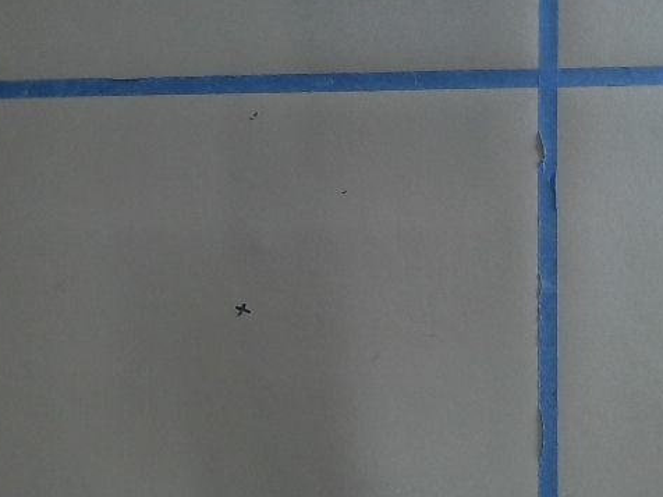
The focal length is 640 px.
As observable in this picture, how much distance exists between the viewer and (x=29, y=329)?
365 millimetres

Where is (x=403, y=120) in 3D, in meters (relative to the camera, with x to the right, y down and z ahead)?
(0.039, -0.069, 0.350)

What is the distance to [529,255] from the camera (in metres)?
0.34

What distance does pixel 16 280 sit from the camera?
36.6cm

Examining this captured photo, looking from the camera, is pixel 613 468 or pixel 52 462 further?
pixel 52 462

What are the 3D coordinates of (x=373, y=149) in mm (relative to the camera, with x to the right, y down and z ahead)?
(23, -54, 351)

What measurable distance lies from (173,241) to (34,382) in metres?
0.11

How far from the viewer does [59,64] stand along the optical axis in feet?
1.21

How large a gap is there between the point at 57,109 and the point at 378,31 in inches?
7.17

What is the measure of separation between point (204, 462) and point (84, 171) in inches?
6.86

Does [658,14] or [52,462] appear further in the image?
[52,462]

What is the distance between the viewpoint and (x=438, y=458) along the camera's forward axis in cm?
34.3

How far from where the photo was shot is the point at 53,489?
0.36 metres

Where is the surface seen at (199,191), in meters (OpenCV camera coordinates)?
(-0.072, -0.031, 0.359)

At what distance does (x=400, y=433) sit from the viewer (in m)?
0.34

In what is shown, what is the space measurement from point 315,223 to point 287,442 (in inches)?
4.75

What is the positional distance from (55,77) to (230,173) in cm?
11.2

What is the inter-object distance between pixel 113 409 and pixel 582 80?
1.024ft

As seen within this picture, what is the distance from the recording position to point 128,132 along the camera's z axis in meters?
0.36

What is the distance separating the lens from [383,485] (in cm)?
34.5
